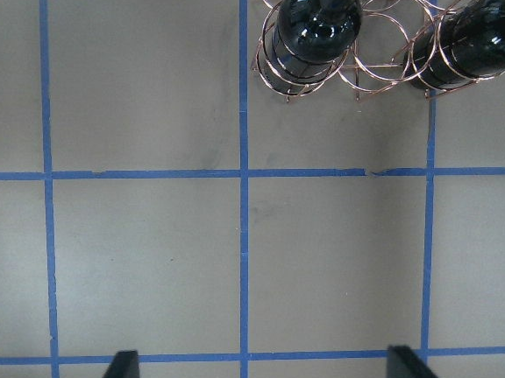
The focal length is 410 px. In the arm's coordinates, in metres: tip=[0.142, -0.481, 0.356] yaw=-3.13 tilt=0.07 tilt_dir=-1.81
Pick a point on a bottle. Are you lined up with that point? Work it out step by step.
Bottle: pixel (474, 34)
Where the gripper would land: (235, 246)
Gap right in the picture ~ 0.209 m
Gap up in the picture ~ 0.204 m
Picture right, in the arm's axes = (cos(yaw), sin(yaw)) = (cos(-3.13), sin(-3.13)) = (-1.000, -0.012)
Picture up, in the arm's axes = (-sin(yaw), cos(yaw)) = (0.012, -1.000)
Move = gap right * picture right + gap up * picture up = 0.209 * (-1.000, -0.012) + 0.204 * (0.012, -1.000) = (-0.207, -0.207) m
New position = tip + move = (0.142, -0.481) + (-0.207, -0.207) = (-0.065, -0.688) m
Length of the move = sqrt((-0.207)**2 + (-0.207)**2) = 0.293 m
Lined up (within 0.02 m)? 0.293 >= 0.02, so no
